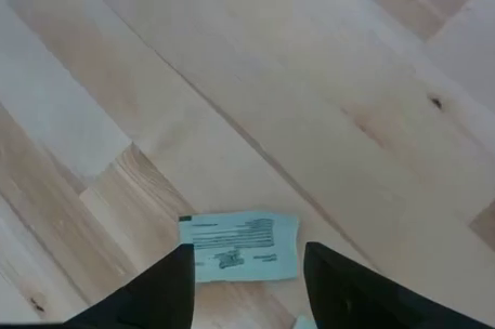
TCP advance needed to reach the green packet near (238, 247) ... 58mm
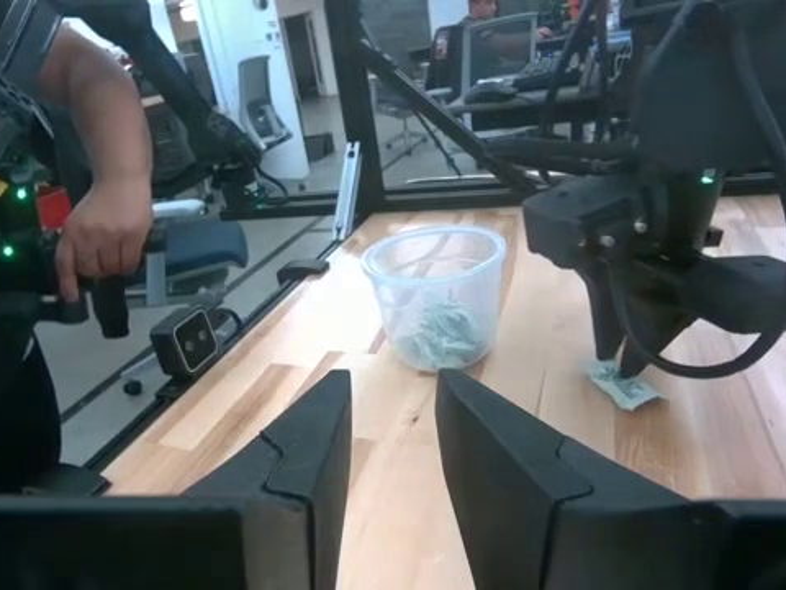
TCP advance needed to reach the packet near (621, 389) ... 202mm
